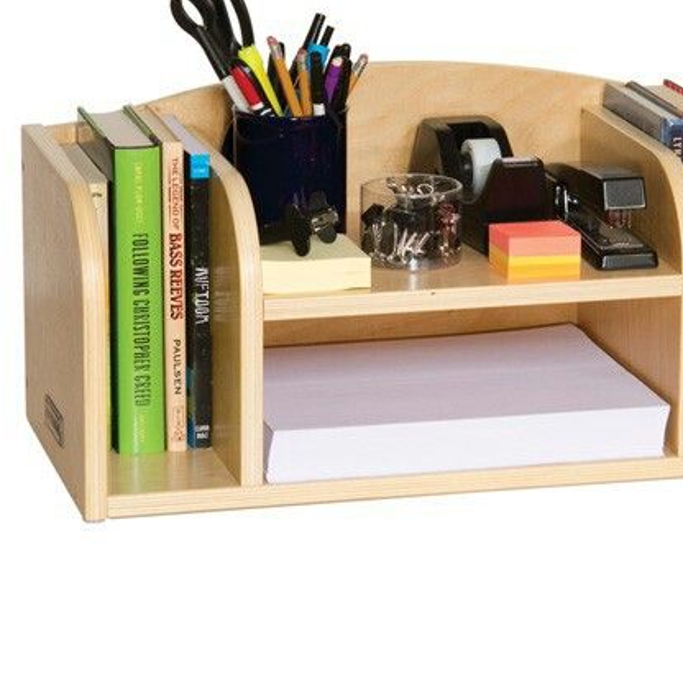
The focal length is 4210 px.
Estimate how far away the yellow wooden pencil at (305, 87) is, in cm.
442.3
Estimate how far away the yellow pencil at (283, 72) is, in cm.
441.2
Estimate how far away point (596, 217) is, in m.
4.39
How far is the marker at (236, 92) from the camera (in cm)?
440.5
